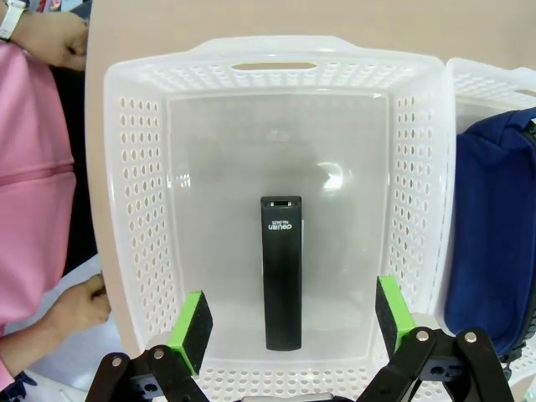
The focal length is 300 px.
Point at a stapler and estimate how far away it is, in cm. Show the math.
Position in the image: (281, 271)
Edges: (263, 273), (301, 273)
Apparent size = 301 - 263 = 38 px
Physical size ~ 2.8 cm
Depth = focal length * physical size / apparent size = 300 * 2.8 / 38 = 22.1 cm
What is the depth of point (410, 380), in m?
0.07
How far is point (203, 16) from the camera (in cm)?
21.8
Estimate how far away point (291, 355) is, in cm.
28.2
